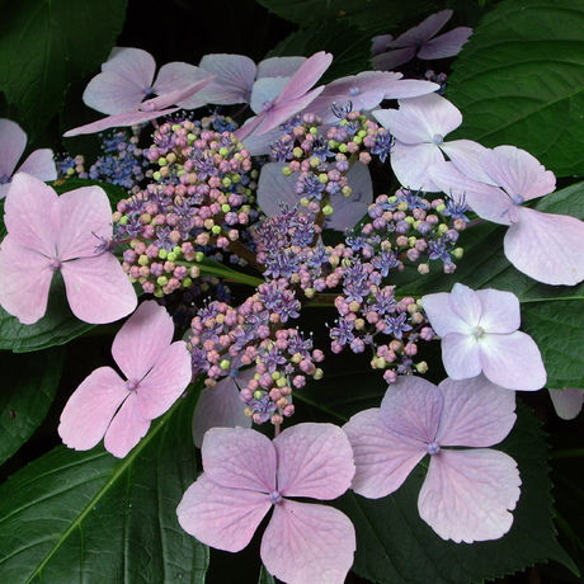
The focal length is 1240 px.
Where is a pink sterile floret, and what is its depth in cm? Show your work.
Position in the image: (451, 472)
Edges: (377, 408), (514, 507)
Size in the image = √((514 − 377)² + (507 − 408)²) = 169 px
Actual size ≈ 4.0 cm
Depth = focal length × actual size ÷ size in the image = 1240 × 4.0 ÷ 169 = 29.3 cm
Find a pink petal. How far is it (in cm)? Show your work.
Position in the image: (470, 494)
Edges: (420, 516), (518, 474)
Size in the image = √((518 − 420)² + (516 − 474)²) = 107 px
Actual size ≈ 2.5 cm
Depth = focal length × actual size ÷ size in the image = 1240 × 2.5 ÷ 107 = 29.0 cm
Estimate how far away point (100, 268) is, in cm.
30.6
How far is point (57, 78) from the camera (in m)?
0.373
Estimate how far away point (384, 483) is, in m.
0.295
